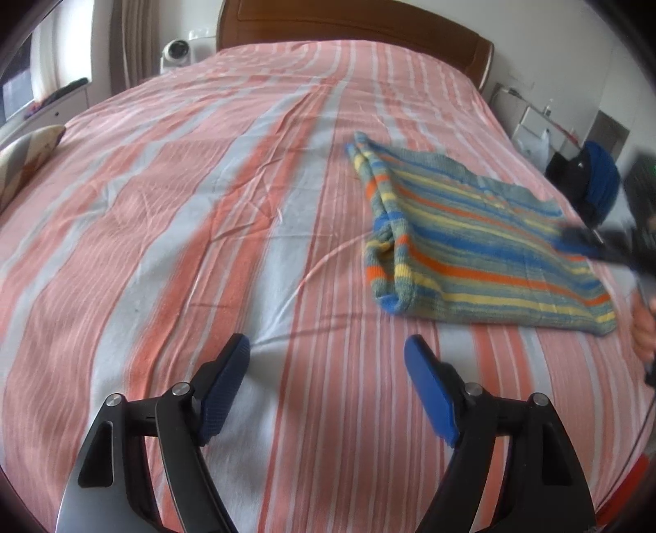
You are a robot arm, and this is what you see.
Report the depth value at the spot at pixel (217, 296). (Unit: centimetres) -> It's 12.2 centimetres away.
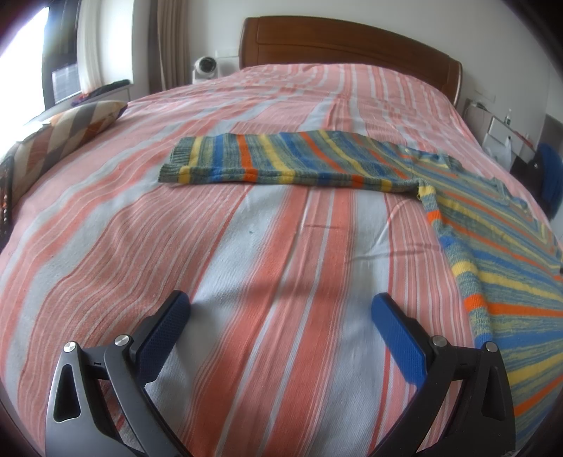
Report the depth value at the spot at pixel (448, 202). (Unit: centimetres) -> It's 16.4 centimetres away.
